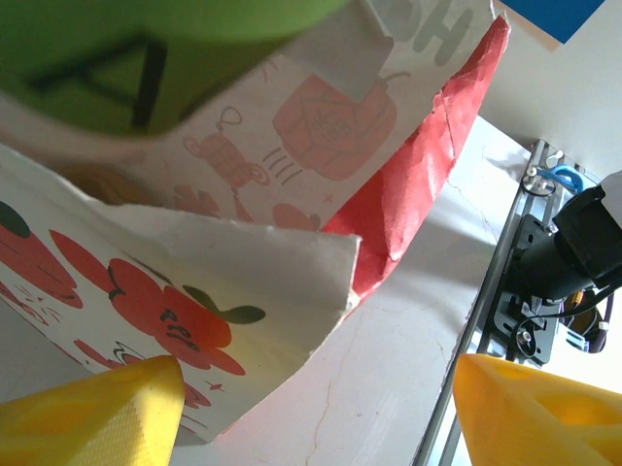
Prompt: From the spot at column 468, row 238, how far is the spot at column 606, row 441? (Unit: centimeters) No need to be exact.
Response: It's about 41 cm.

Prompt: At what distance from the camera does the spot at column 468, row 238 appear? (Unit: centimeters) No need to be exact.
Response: The camera is 45 cm from the spot at column 468, row 238.

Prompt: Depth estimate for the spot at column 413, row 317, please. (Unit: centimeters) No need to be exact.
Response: Around 36 cm.

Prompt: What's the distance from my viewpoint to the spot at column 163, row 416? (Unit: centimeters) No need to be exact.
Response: It's 8 cm away.

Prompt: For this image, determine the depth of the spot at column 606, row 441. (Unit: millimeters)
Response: Around 57 mm.

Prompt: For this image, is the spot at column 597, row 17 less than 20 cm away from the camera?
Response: No

